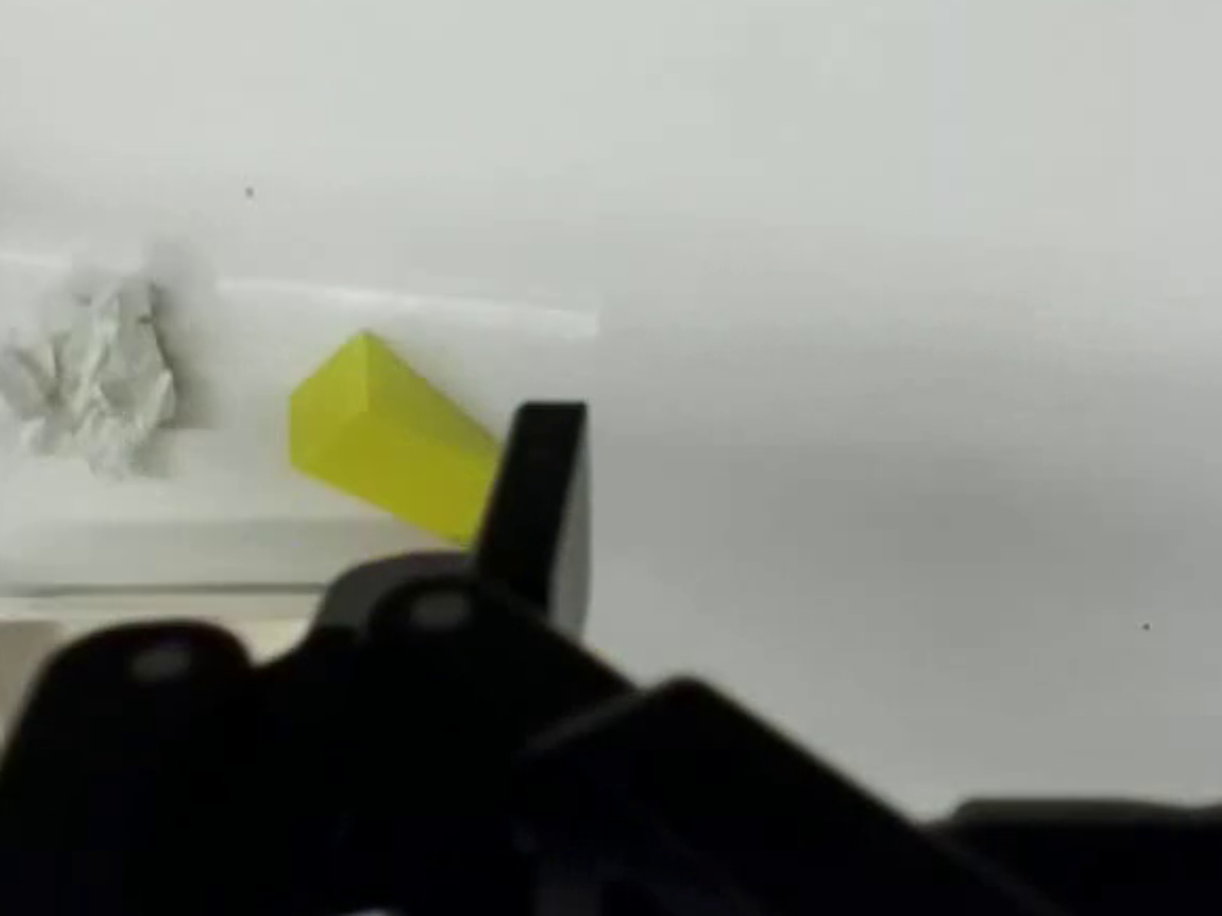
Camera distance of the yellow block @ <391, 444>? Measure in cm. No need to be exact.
Around 37 centimetres.
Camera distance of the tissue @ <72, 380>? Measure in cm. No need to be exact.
Around 37 centimetres.
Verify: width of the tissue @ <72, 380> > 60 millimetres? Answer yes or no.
no
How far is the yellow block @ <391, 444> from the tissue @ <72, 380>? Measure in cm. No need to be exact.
~8 centimetres
